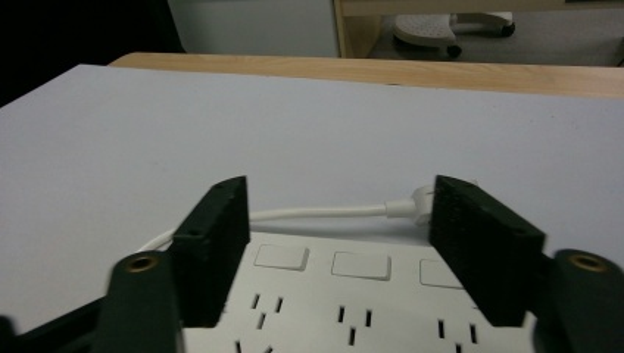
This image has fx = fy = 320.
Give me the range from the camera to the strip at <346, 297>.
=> The strip at <346, 297> sits about 15 centimetres away.
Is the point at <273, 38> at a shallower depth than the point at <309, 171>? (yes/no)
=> no
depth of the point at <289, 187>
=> 25 centimetres or so.
